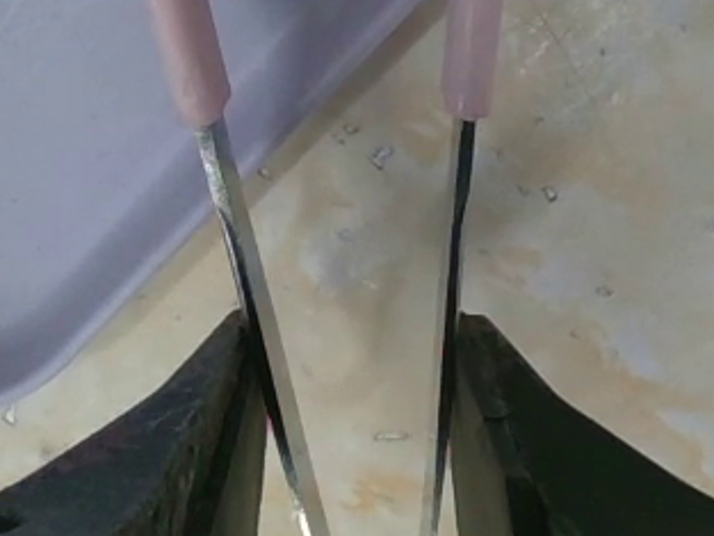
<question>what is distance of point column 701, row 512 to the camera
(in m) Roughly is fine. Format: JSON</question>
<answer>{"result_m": 0.08}</answer>
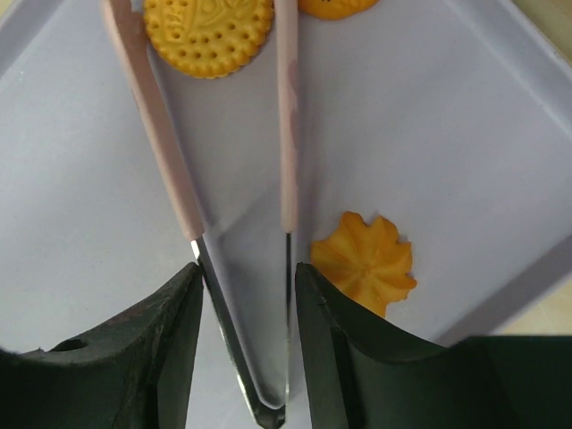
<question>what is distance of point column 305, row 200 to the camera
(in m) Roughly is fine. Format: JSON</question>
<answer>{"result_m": 0.16}</answer>
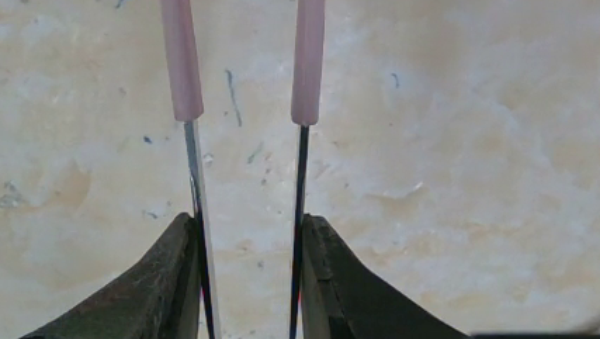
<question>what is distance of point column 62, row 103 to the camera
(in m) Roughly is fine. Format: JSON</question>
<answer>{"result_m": 0.23}</answer>
